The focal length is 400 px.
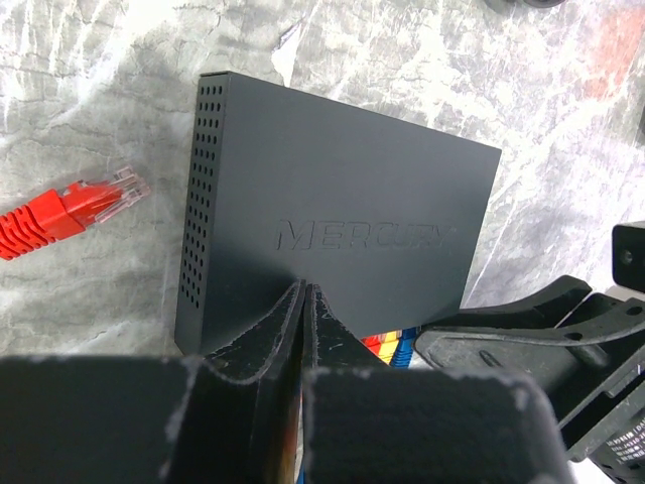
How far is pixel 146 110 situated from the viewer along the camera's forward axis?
0.13 m

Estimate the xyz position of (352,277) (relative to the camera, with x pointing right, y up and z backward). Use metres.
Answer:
(0.013, -0.014, -0.167)

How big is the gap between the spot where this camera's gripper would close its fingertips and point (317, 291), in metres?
0.02

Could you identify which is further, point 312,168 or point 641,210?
point 641,210

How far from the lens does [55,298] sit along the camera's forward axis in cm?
12.5

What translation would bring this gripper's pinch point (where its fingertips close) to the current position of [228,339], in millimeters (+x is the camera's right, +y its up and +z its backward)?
(-27, -15, 12)

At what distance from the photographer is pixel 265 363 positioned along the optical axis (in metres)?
0.07

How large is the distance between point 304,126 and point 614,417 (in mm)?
207

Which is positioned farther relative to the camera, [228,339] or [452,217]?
[452,217]

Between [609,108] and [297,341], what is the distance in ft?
1.28

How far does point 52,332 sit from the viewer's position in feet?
0.42

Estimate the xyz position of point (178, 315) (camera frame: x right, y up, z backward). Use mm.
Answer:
(-53, -26, -147)

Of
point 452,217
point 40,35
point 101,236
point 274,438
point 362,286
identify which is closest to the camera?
point 274,438

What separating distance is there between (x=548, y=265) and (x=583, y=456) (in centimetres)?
20.4

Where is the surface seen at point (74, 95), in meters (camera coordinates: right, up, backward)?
(-0.072, 0.043, -0.113)

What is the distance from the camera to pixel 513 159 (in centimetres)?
27.2

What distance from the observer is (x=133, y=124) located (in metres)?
0.12

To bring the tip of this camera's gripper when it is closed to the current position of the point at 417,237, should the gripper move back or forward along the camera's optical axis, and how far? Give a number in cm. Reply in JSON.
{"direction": "forward", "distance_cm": 3.8}

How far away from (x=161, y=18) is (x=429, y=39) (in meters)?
0.13

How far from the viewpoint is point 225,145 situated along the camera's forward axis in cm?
11.8

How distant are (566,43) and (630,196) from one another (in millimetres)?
276

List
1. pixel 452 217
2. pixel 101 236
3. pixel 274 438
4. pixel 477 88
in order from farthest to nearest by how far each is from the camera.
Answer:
pixel 477 88 → pixel 452 217 → pixel 101 236 → pixel 274 438

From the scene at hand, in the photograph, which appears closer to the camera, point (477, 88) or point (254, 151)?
point (254, 151)

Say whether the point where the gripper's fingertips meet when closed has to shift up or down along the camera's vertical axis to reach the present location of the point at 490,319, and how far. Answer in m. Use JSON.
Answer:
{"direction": "down", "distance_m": 0.028}

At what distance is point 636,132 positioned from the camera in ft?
1.33

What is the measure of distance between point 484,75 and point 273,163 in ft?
0.53

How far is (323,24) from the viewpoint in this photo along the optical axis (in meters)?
0.15
